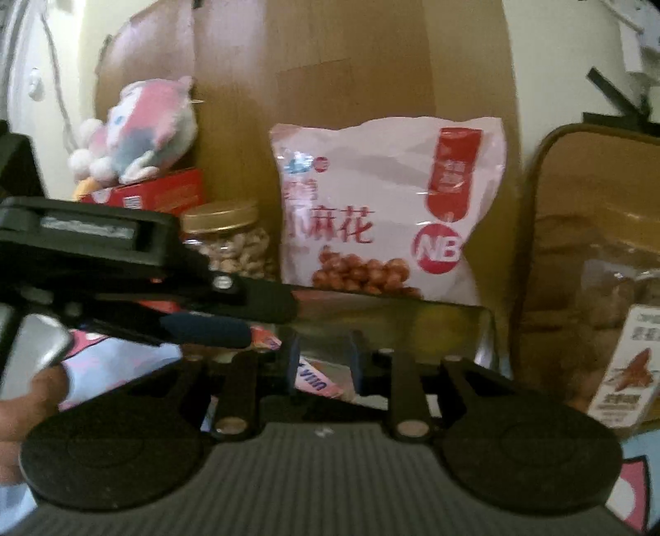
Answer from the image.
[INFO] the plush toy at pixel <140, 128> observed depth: 30.0 cm
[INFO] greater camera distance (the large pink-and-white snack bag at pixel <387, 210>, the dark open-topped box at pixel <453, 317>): The large pink-and-white snack bag
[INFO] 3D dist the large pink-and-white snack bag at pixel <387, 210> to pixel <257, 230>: 13.8 cm
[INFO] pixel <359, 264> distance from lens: 26.2 cm
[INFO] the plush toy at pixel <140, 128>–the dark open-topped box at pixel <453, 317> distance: 38.5 cm
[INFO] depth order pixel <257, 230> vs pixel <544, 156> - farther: Pixel <257, 230>
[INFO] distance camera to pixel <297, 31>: 27.8 cm
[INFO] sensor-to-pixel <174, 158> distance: 35.8 cm
